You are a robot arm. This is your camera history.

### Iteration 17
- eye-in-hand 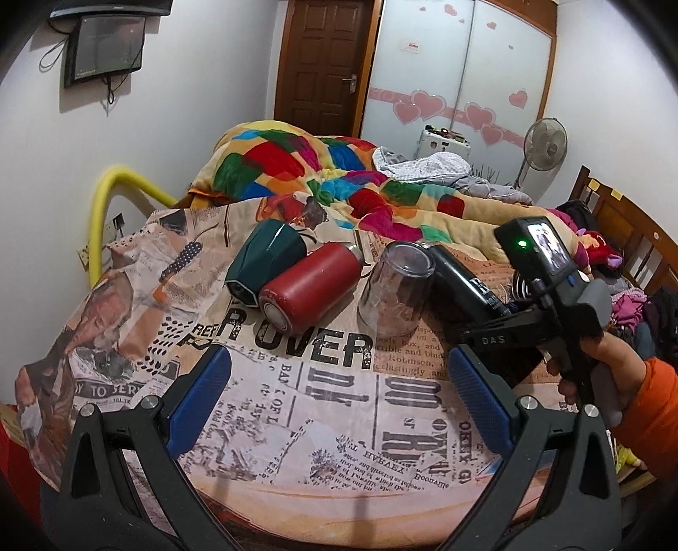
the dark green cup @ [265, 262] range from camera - 10.4 inches
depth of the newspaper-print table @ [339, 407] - 8.4 inches
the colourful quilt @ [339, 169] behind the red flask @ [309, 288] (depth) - 24.4 inches
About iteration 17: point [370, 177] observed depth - 31.2 inches

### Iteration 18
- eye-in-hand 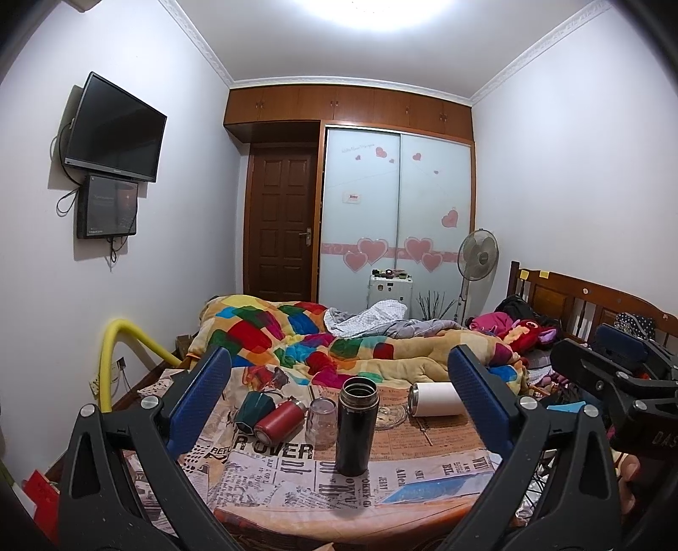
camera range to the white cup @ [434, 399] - 20.1 inches
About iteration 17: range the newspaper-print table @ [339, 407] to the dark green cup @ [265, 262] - 6.3 inches
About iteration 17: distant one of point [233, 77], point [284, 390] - point [233, 77]
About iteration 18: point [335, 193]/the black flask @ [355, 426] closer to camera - the black flask @ [355, 426]
